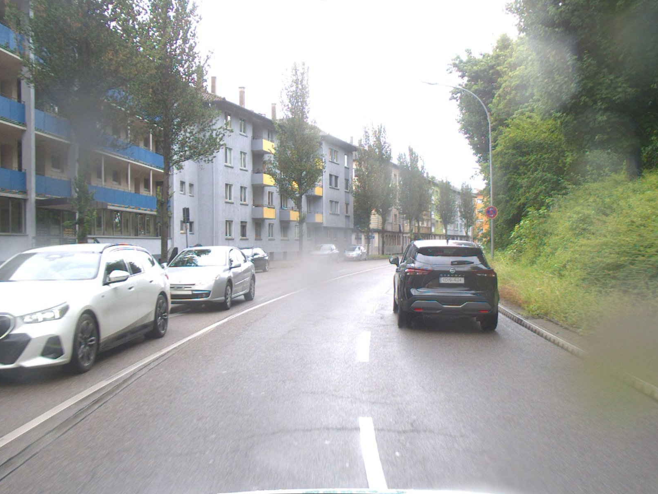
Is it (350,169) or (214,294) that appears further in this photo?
(350,169)

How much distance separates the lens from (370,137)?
7263 cm

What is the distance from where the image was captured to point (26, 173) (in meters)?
27.0

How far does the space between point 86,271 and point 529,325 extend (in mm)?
8157

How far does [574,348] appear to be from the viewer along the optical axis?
32.7 ft

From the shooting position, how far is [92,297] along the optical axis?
327 inches

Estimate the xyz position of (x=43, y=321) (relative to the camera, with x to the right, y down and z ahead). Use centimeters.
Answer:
(-320, 79, 742)

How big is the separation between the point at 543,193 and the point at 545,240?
14.1 metres

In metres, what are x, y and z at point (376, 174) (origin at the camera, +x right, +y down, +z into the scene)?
(5.66, -8.22, 78.91)

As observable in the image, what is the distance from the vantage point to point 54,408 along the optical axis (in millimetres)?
6829

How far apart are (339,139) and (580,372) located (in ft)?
236

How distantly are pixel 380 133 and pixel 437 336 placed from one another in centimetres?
6946

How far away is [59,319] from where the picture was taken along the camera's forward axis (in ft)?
24.8

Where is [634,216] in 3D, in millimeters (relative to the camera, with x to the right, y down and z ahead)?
(6498, -619, 14211)

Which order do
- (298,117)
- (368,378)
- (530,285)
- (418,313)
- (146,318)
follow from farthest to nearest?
(298,117) > (530,285) > (418,313) > (146,318) > (368,378)

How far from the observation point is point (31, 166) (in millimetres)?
26992

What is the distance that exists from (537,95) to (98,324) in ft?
69.7

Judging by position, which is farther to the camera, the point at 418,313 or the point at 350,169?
the point at 350,169

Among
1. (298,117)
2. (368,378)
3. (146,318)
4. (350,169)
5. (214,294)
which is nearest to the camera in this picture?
(368,378)

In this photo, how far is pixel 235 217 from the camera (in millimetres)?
52626

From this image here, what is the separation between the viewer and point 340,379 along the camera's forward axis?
312 inches

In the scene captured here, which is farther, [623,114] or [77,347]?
[623,114]

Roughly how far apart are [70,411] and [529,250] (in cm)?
1979
